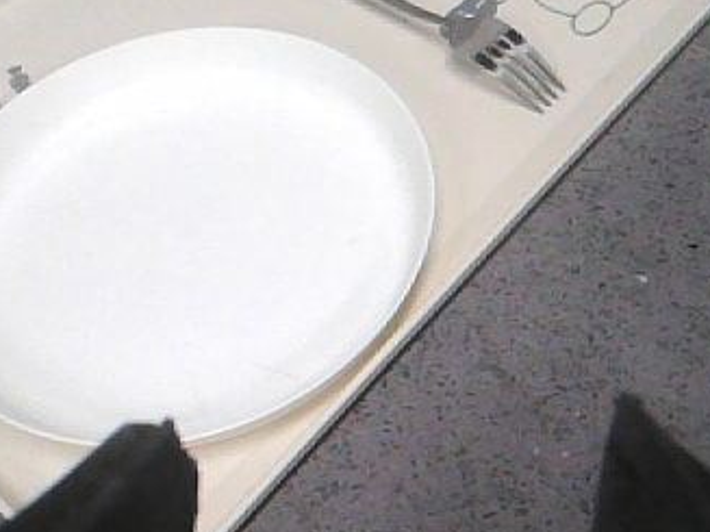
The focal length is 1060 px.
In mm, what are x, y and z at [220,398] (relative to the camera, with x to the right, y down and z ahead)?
(-44, 43, 350)

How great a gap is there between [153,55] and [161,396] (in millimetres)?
149

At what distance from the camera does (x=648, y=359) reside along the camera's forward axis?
0.344 meters

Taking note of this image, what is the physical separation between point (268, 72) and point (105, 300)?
11.3 cm

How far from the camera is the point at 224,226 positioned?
39.1cm

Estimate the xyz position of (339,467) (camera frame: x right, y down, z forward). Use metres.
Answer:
(-0.005, 0.064, 0.336)

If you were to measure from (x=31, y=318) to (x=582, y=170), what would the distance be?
205 mm

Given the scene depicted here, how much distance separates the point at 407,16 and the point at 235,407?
19.4 centimetres

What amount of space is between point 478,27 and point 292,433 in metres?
0.190

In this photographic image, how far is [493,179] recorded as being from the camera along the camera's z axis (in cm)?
39.3

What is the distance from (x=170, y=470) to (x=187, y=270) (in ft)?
0.901

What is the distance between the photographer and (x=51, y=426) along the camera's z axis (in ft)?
1.133

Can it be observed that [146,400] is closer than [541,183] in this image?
Yes

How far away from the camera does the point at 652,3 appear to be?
0.436 meters

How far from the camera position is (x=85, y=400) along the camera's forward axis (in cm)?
35.6

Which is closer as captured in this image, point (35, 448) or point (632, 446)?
point (632, 446)

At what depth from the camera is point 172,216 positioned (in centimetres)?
39.8

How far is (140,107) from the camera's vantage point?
0.428 meters

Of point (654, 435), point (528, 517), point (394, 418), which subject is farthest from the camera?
point (394, 418)

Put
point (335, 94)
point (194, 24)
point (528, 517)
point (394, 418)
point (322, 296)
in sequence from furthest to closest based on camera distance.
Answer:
point (194, 24), point (335, 94), point (322, 296), point (394, 418), point (528, 517)

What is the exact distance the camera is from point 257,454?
1.110ft

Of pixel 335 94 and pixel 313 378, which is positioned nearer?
pixel 313 378

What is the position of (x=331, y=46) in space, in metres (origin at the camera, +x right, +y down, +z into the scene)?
(-0.010, -0.092, 0.444)
